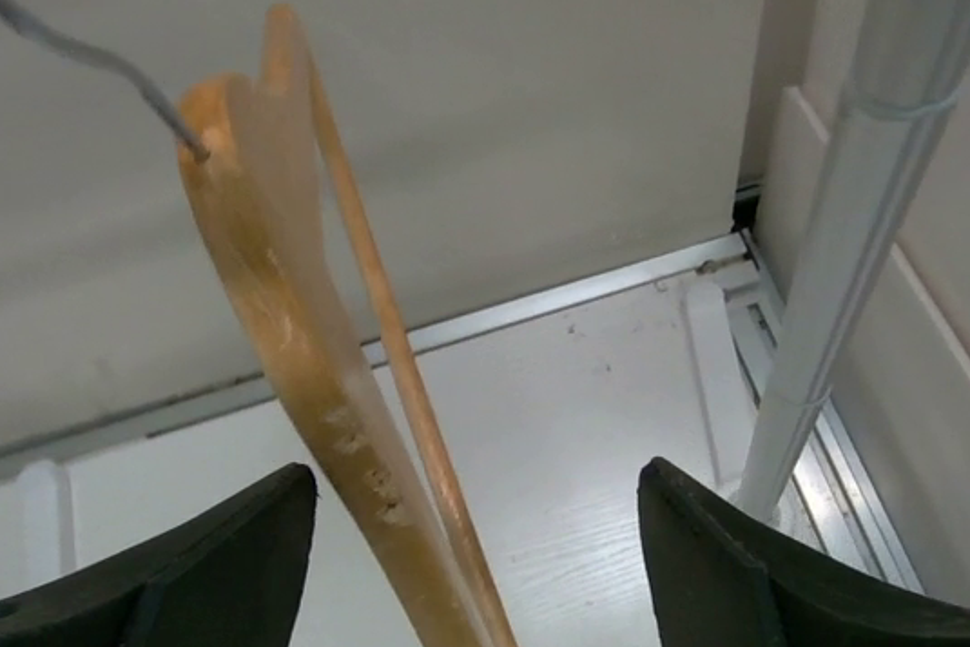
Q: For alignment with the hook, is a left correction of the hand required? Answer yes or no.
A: yes
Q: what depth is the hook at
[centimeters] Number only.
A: 34.1
